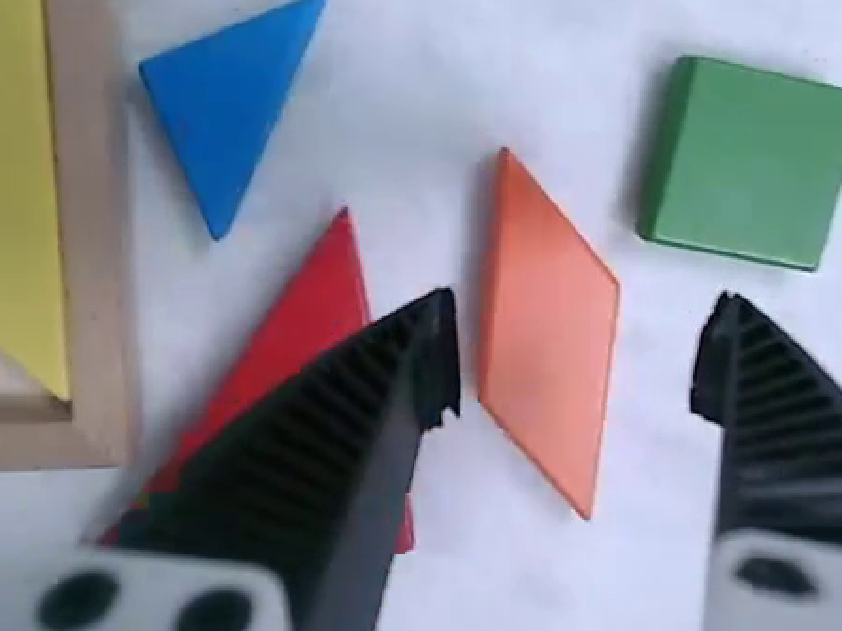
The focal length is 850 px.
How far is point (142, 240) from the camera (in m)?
0.155
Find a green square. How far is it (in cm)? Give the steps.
Pixel: (752, 157)
Edge pixels: (727, 254), (766, 70)
Size in pixels = sqrt((766 - 727)^2 + (254 - 70)^2) = 188 px
Physical size: about 3.4 cm
Distance = focal length * physical size / size in pixels = 850 * 3.4 / 188 = 15.4 cm
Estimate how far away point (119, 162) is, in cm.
14.8
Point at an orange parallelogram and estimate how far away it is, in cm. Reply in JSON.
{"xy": [549, 326], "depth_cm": 16.2}
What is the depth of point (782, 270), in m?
0.169
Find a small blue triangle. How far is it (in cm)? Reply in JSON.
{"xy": [232, 98], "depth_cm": 14.5}
